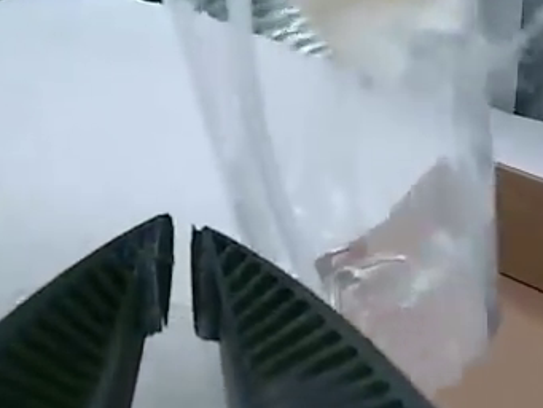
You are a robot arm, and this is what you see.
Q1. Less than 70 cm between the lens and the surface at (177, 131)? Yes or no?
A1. yes

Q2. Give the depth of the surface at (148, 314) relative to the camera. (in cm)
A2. approx. 12.4 cm

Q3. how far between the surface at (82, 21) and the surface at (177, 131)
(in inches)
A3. approx. 9.8 in

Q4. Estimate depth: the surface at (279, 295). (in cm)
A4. approx. 11.8 cm

